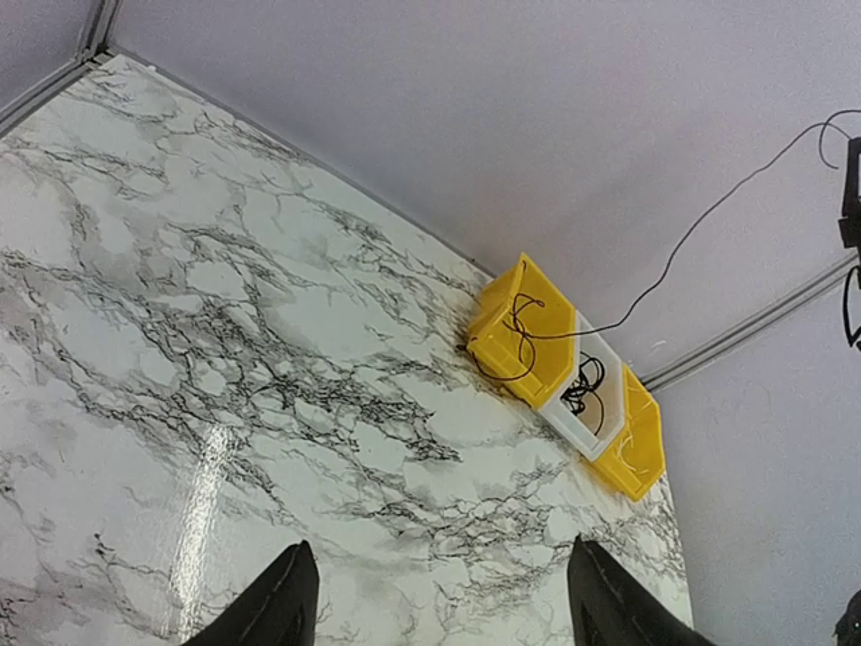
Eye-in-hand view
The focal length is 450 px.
Distance from the fingertips to the yellow bin located at column 494, row 343: 43.1 cm.
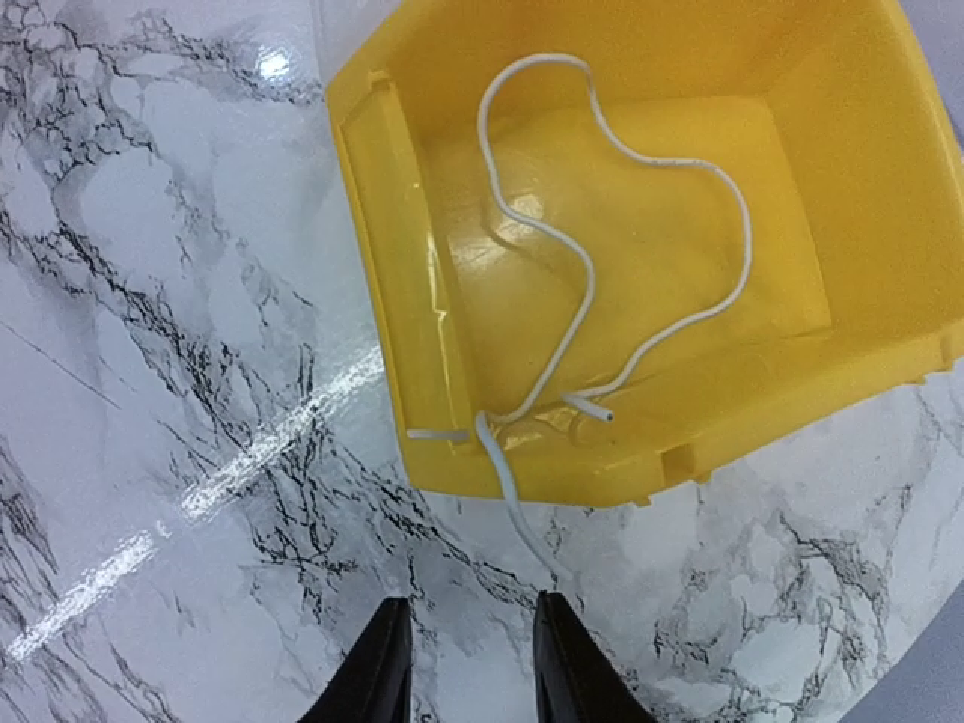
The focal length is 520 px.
Distance from the fingertips to the yellow bin located at column 808, row 97: 20.4 cm.
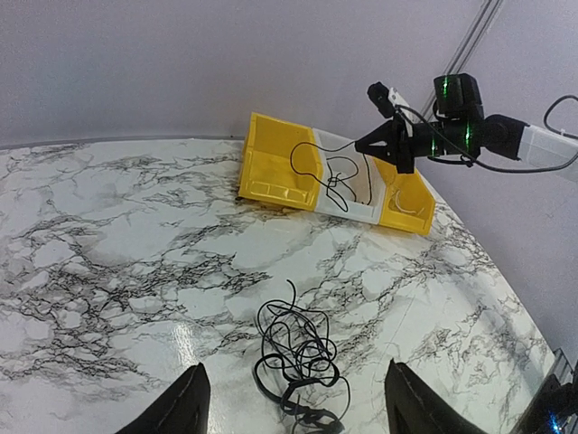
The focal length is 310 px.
Distance from the fingertips to the yellow bin located at column 277, row 189: 38.6 cm.
